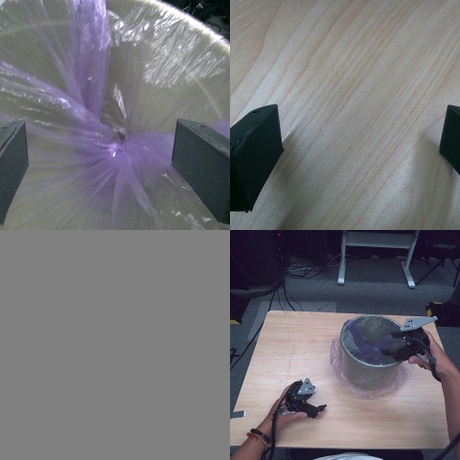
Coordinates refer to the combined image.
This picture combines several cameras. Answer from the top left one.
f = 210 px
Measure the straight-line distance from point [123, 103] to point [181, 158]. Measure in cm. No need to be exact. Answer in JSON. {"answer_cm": 13}
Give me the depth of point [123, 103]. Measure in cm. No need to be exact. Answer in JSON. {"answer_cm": 22}
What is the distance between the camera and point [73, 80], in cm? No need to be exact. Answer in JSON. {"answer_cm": 20}
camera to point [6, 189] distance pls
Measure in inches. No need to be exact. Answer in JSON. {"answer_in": 3}
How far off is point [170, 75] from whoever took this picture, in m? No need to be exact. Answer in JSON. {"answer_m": 0.19}
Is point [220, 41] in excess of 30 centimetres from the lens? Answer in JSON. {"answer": false}
